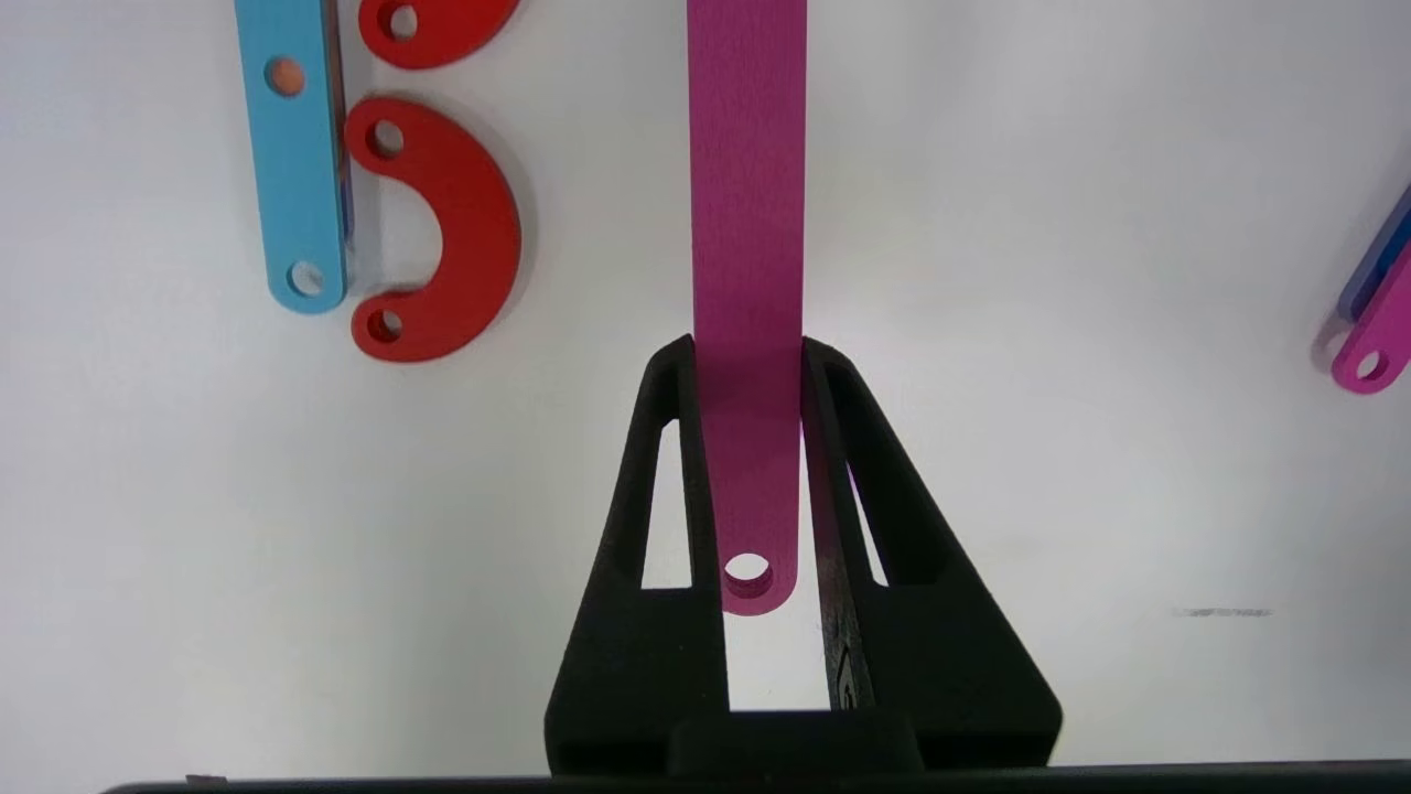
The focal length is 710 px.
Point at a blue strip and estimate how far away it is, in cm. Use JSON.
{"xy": [289, 156], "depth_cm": 18.0}
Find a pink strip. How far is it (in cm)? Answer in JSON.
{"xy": [746, 221], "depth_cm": 11.3}
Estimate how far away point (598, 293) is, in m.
0.208
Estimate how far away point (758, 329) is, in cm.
11.9
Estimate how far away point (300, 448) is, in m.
0.220
